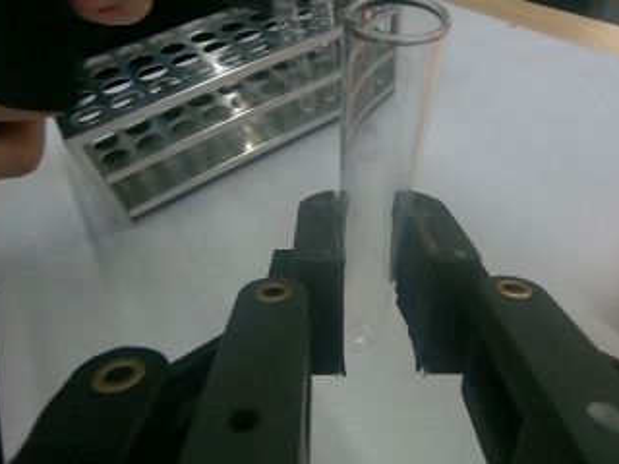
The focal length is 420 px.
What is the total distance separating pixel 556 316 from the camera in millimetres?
64

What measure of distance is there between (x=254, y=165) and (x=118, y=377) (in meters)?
0.264

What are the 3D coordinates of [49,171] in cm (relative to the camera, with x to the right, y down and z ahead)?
(-20.9, -4.9, 35.2)

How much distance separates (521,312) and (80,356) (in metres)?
0.230

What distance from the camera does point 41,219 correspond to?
31.2 centimetres

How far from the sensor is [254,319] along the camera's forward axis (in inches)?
2.60

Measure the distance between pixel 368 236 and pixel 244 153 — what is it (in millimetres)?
236

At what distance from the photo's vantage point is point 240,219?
10.98 inches

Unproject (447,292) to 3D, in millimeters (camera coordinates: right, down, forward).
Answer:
(26, 11, 77)

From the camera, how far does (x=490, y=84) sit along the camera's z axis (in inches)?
13.49

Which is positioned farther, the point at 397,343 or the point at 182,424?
the point at 397,343

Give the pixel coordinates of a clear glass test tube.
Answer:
[391,107]

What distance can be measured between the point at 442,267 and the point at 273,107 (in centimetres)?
24.6

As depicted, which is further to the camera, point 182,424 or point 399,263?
point 399,263

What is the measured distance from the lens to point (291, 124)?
318 millimetres

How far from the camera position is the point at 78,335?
0.237 m

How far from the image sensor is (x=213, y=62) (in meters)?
0.278
